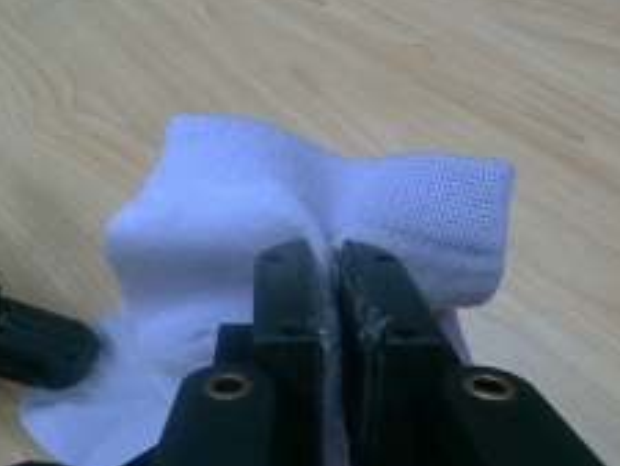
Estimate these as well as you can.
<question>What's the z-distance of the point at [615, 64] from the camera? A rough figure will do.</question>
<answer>320 mm</answer>
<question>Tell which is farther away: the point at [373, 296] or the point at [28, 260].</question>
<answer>the point at [28, 260]</answer>
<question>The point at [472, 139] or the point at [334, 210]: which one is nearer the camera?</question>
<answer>the point at [334, 210]</answer>
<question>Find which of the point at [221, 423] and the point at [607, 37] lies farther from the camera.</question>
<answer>the point at [607, 37]</answer>
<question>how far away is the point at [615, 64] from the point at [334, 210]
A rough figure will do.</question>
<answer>269 mm</answer>
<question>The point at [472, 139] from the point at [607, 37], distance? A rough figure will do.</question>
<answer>105 mm</answer>
